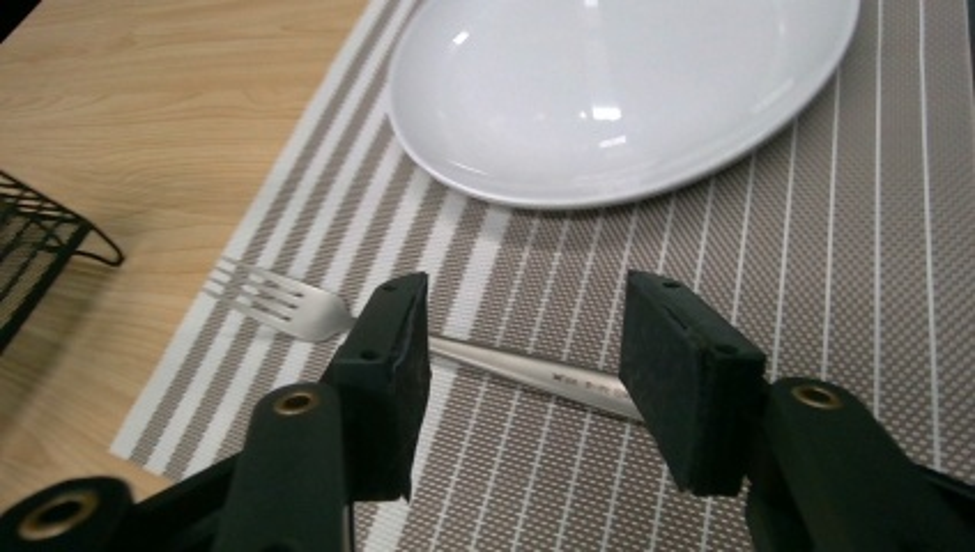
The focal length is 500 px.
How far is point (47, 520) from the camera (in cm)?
5.4
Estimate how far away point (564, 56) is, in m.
0.241
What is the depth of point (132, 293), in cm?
26.6
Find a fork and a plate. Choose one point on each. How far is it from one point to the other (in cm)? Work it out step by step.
Fork: at (281, 304), depth ≈ 22.6 cm
Plate: at (622, 88), depth ≈ 22.0 cm
Offset in the image plane ≈ 18.0 cm
Depth offset = 22.6 − 22.0 = 0.6 cm
Straight-line distance = √(offset in the image plane² + depth offset²) = √(18.0² + 0.6²) = 18.0 cm
